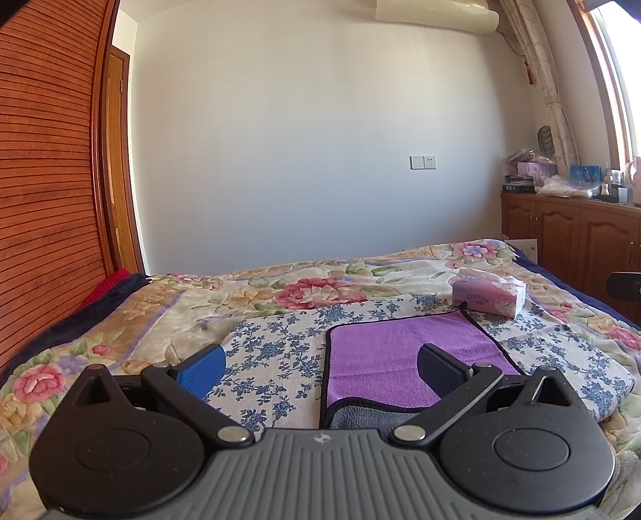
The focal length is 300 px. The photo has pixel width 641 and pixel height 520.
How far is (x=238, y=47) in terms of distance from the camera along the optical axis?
1.561m

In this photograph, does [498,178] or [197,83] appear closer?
[197,83]

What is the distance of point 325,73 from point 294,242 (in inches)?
44.17

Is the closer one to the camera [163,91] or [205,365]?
[205,365]

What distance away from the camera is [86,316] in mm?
610

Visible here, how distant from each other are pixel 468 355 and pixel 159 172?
6.595 ft

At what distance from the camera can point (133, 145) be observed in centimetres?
168.3

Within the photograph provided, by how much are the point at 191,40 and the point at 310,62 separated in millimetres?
892

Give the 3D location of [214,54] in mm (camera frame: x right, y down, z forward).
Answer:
(-712, -1396, 1567)

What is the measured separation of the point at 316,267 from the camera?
107.4 centimetres

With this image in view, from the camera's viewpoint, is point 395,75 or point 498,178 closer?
point 395,75

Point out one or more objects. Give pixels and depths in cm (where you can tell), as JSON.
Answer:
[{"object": "slatted wooden wardrobe", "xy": [44, 200]}, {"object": "floral bedspread", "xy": [160, 316], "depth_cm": 69.6}, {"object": "pink tissue box", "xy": [487, 296], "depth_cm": 54.7}, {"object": "purple towel", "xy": [397, 352], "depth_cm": 45.5}]

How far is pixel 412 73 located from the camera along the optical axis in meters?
1.619

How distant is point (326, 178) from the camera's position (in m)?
1.778

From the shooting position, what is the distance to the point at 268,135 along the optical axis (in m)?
1.714

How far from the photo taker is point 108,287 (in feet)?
2.617

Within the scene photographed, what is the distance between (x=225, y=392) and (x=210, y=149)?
1.699 meters

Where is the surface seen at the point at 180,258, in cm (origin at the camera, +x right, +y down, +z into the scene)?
(-95.3, -2.2, 187.7)
